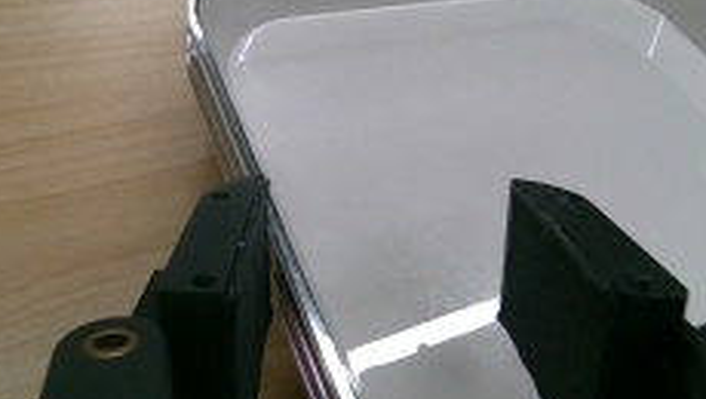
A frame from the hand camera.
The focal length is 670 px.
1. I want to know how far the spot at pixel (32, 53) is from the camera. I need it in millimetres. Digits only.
163
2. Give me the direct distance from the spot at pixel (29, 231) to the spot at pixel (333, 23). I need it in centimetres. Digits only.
9.1
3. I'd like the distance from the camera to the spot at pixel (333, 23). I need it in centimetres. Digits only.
17.5
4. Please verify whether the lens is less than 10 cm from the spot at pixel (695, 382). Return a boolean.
True
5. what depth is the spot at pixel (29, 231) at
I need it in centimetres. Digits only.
13.2
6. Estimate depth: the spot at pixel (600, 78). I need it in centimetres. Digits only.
18.2
